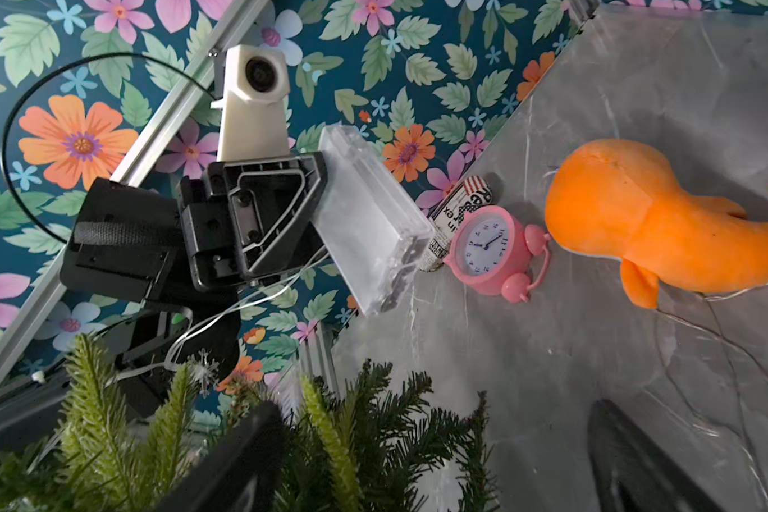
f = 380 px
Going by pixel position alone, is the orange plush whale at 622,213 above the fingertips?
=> Yes.
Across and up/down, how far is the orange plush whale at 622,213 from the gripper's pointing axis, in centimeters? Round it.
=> Shift 17 cm right and 7 cm down.
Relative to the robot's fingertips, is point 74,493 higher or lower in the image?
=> Point 74,493 is lower in the image.
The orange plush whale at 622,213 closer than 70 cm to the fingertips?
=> yes
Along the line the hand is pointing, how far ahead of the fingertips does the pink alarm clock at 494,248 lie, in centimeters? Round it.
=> That'd be 35 cm.
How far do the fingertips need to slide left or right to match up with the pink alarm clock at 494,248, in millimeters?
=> It's 88 mm right.
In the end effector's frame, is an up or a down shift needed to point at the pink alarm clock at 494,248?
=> The gripper should go down.
